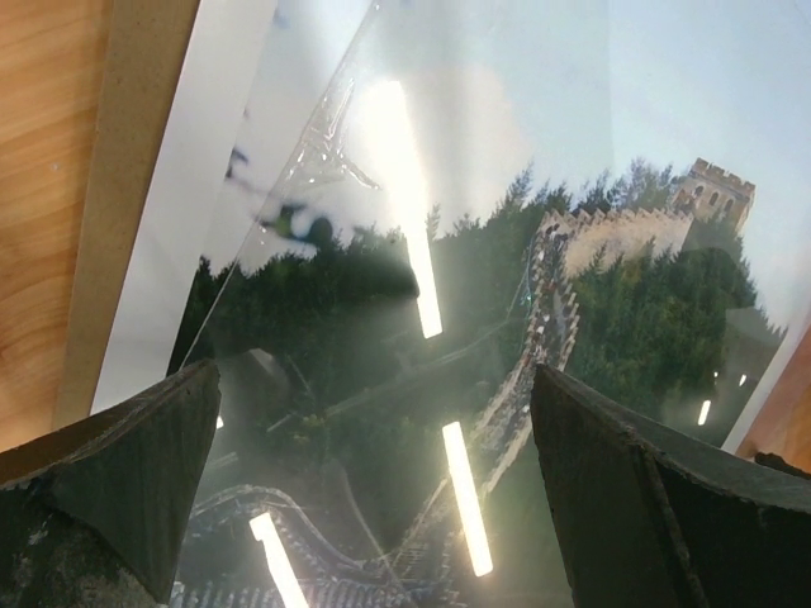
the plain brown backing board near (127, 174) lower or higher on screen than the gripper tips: higher
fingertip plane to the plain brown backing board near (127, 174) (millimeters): 27
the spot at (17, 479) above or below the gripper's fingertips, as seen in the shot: below
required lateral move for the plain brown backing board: left
